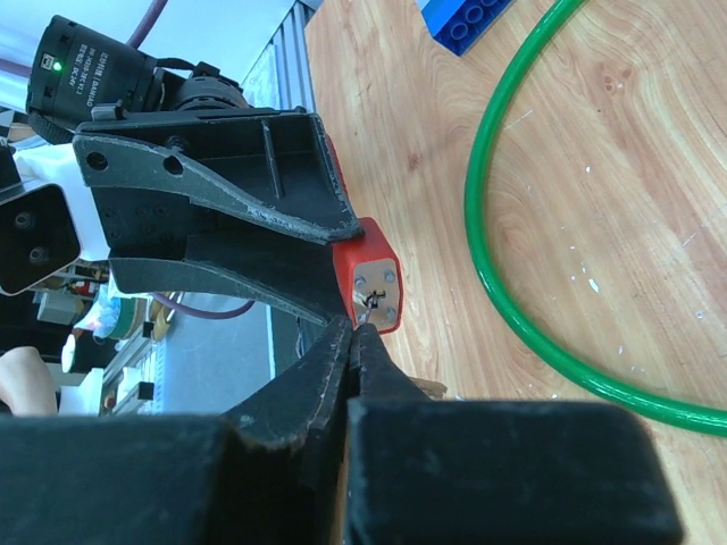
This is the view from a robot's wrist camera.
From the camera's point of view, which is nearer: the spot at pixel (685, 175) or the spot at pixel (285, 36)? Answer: The spot at pixel (685, 175).
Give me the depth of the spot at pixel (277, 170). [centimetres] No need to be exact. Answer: Around 20 centimetres.
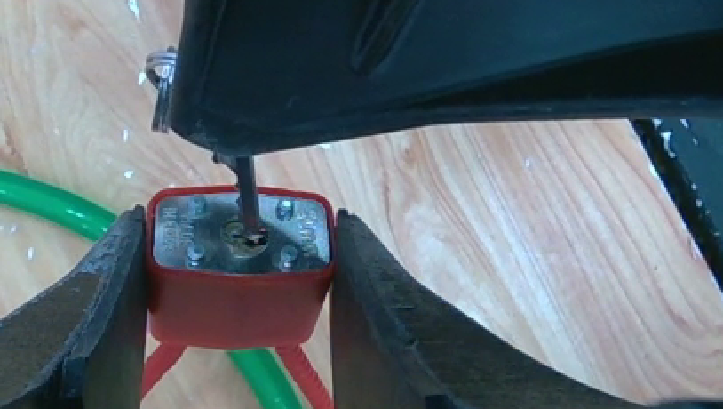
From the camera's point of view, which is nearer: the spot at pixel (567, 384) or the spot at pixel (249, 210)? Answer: The spot at pixel (567, 384).
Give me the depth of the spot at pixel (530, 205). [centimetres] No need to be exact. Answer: Around 28 centimetres.
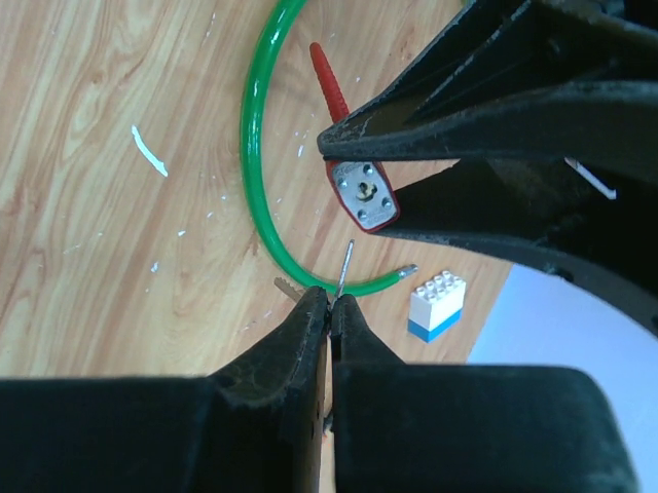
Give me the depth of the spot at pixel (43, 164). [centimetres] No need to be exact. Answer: Around 22 centimetres.
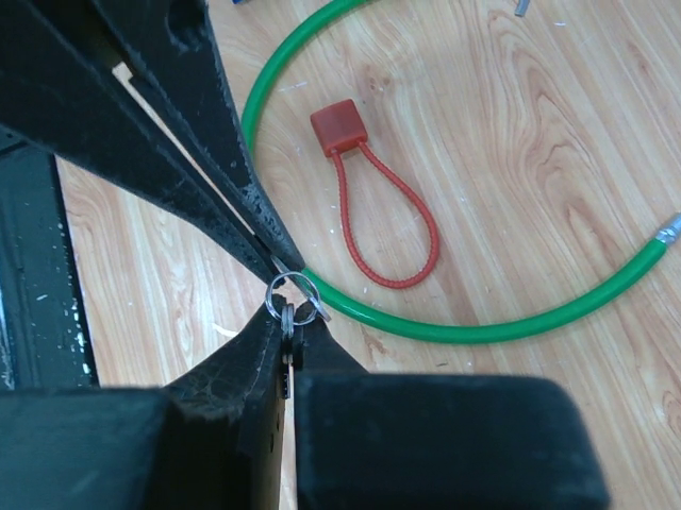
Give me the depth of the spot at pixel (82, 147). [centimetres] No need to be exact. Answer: Around 8 centimetres.
